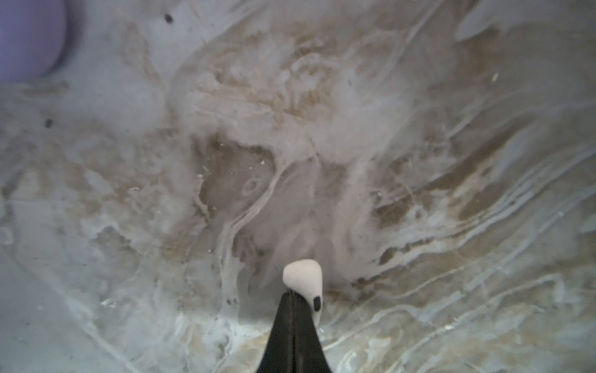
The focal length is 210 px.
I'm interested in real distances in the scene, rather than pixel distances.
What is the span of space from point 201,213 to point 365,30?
91 millimetres

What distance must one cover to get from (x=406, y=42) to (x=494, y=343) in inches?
5.37

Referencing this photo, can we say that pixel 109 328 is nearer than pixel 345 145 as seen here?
No

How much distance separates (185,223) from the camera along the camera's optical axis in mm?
91

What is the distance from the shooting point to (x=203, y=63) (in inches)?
3.02

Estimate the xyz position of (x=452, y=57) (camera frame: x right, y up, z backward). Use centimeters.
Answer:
(5.7, 4.2, -7.5)

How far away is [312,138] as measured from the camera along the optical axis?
0.082 m

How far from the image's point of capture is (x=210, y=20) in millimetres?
74

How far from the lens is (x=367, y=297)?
0.321 feet

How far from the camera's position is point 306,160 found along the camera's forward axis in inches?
3.30

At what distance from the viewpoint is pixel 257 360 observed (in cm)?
10.8

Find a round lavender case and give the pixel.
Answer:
(29, 39)

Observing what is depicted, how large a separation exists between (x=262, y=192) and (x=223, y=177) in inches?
0.67

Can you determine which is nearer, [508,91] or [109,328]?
[508,91]

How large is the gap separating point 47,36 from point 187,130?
47 millimetres

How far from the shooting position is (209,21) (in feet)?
0.242

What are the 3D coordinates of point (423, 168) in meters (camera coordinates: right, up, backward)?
(0.052, 0.006, -0.084)
